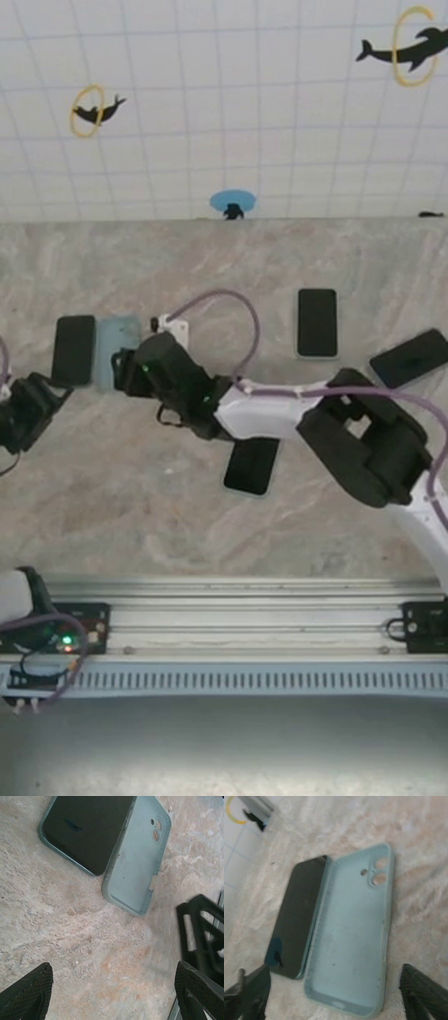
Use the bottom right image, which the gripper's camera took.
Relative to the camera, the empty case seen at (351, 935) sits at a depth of 6.5 in.
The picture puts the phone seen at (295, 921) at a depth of 8.3 in.
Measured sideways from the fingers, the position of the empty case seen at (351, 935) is 0.6 in right.
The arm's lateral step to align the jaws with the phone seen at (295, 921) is 1.8 in left.
